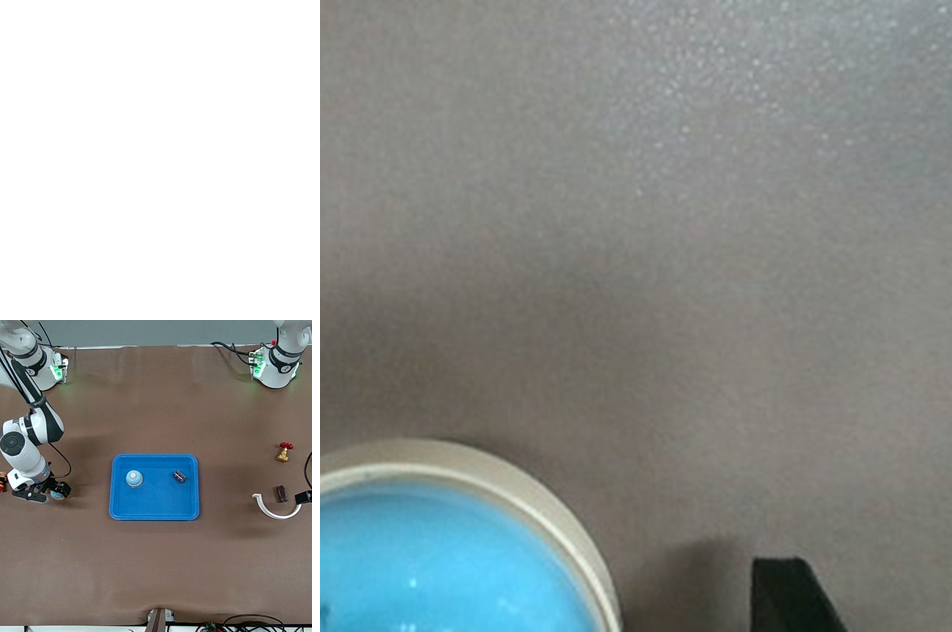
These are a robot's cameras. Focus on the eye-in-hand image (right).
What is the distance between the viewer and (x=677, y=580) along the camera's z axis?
0.559 ft

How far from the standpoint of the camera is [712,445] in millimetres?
168

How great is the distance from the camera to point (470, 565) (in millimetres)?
140

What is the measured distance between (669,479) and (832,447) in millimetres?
25

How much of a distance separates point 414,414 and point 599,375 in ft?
0.093

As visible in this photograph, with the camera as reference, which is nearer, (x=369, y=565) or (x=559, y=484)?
(x=369, y=565)

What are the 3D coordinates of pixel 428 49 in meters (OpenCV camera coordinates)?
(-0.031, -0.040, 0.157)

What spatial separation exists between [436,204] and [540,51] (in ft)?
0.090

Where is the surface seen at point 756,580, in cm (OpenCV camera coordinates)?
(1.5, 3.4, 15.0)

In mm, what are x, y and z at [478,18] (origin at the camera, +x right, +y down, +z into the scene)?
(-23, -44, 157)

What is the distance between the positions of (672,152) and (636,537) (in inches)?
2.28

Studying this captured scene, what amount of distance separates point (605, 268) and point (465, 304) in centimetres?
2.2

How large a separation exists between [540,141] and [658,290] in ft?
0.093

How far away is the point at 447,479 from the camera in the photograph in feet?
0.508

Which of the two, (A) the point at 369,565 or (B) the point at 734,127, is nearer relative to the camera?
(A) the point at 369,565

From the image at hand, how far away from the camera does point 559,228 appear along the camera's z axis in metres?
0.162

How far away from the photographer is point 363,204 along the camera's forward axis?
0.159 m

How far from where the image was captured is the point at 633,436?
0.167 m

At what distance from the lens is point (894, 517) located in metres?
0.172

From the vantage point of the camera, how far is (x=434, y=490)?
0.492 feet
